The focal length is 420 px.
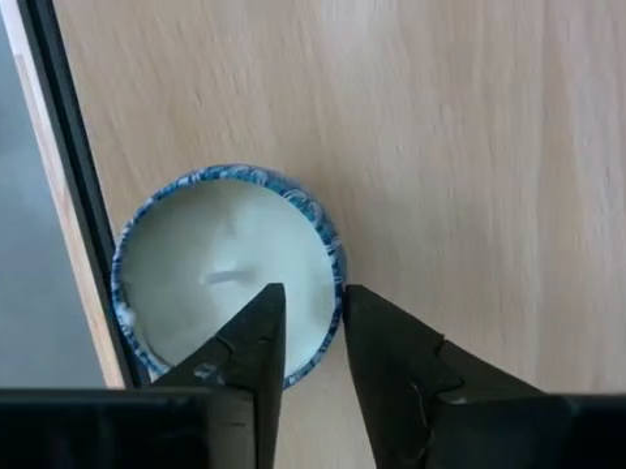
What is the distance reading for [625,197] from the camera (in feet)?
0.43

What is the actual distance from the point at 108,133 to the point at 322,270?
8.3 cm

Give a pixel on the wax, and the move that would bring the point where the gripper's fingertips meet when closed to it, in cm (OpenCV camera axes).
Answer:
[234,241], offset (-2.3, -1.8, 0.2)

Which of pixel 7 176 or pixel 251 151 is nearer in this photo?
pixel 251 151

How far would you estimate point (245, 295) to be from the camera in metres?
0.11

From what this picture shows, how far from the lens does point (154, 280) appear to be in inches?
4.32

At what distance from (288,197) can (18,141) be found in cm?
135.1

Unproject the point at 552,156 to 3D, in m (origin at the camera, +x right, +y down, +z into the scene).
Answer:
(0.071, -0.023, 0.131)

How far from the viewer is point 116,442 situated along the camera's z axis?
0.113ft

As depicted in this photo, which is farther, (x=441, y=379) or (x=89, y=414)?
(x=441, y=379)

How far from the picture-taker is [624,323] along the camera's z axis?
0.14 metres

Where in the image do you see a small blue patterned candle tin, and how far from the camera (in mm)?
[214, 274], 113 mm

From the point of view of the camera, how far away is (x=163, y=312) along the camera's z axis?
0.363ft

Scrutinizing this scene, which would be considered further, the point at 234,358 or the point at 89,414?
the point at 234,358

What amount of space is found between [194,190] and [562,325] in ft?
0.39

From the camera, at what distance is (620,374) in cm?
13.9

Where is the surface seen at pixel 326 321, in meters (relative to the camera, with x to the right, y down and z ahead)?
(0.003, 0.022, 0.106)

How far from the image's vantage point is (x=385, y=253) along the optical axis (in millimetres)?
135
